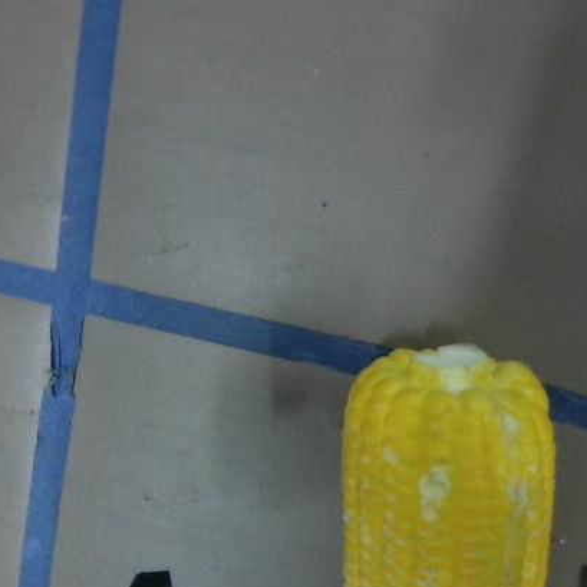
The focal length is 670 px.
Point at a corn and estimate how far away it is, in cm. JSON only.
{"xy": [449, 451], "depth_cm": 14.0}
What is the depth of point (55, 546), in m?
0.21
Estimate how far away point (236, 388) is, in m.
0.19
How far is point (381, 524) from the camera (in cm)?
14.9
